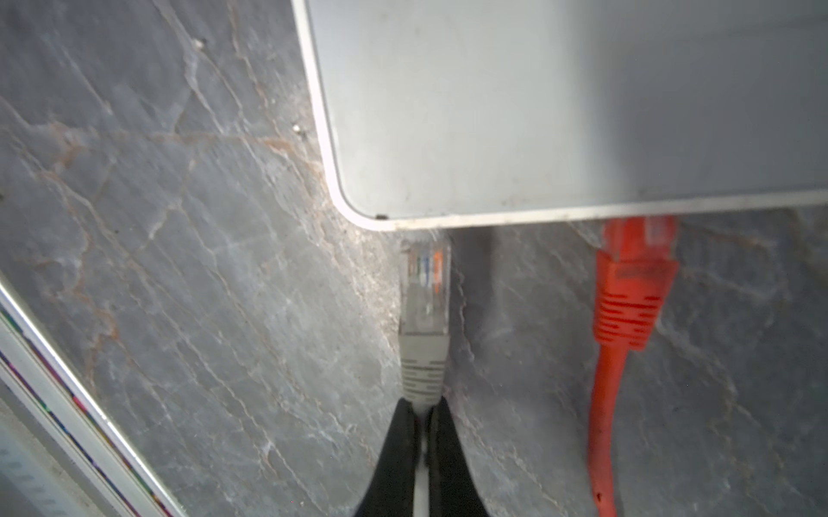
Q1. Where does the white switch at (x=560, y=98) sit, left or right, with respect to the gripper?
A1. Right

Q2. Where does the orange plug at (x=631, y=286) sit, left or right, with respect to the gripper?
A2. Right

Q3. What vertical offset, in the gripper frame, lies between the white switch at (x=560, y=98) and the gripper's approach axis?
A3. Up by 8.6cm

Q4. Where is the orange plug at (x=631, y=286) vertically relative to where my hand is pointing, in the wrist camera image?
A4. Up by 5.1cm

